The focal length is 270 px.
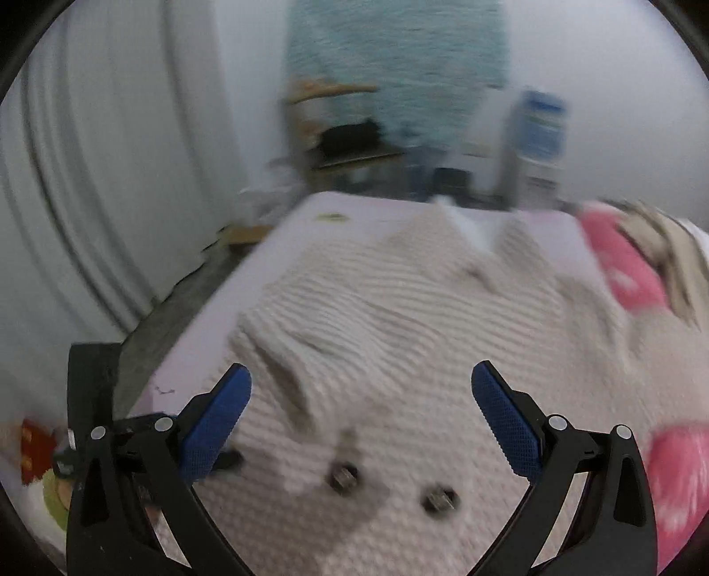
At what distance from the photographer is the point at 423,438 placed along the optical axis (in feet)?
0.586

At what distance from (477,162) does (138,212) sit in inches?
66.43

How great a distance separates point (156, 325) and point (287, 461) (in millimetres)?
1119

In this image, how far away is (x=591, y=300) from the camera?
0.229 m

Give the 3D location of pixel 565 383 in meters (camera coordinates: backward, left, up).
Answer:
(-0.190, -0.190, -0.086)

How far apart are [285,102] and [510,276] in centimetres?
158.3

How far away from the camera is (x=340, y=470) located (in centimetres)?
17.0

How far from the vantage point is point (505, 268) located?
0.945ft

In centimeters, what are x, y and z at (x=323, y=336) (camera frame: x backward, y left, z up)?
(-23.1, 3.2, -4.0)

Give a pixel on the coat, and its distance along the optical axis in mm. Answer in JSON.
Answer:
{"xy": [421, 337], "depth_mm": 240}

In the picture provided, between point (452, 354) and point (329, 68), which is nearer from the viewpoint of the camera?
point (452, 354)

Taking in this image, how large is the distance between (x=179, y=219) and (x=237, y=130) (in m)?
0.508

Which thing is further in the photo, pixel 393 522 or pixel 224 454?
pixel 224 454

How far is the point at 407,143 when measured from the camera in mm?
1348

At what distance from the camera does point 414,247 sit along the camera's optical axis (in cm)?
32.4

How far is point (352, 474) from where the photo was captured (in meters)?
0.167

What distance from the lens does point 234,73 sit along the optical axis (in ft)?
2.900

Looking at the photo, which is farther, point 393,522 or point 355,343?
point 355,343
